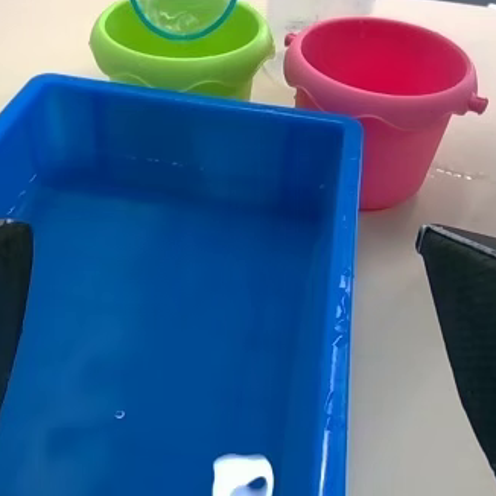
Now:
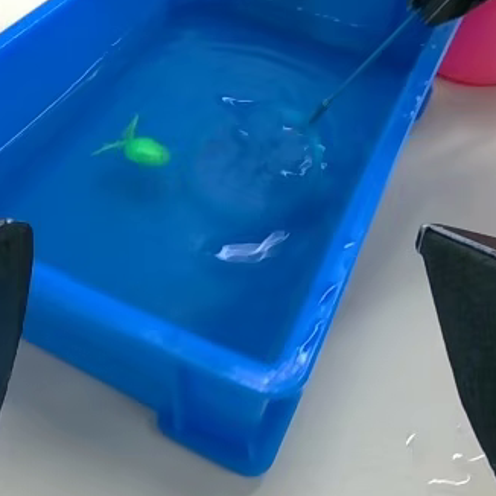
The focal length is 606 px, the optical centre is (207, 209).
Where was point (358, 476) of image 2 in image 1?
out of view
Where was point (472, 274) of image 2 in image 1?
on the gripper
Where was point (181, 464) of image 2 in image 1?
out of view
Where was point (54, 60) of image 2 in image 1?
out of view
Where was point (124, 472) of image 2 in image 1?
out of view
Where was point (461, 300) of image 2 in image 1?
on the gripper
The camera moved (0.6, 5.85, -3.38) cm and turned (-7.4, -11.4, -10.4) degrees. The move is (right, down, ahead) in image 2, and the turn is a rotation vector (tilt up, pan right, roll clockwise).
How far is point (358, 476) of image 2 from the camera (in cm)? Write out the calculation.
Match in image 1: out of view, so can't triangulate
Estimated depth ~ 21.8 cm
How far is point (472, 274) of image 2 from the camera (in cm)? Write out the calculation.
Match in image 1: it moves with the camera, so can't triangulate
Estimated depth ~ 8.2 cm
